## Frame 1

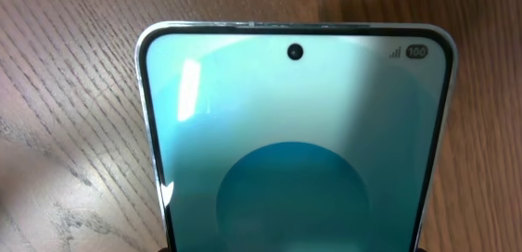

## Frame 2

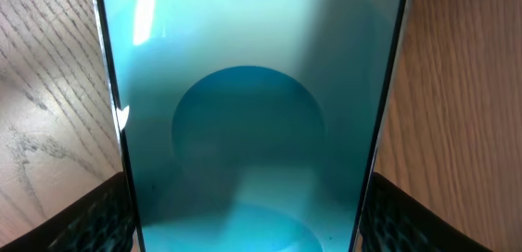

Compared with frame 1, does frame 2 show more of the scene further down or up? Down.
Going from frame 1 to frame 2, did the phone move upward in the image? Yes.
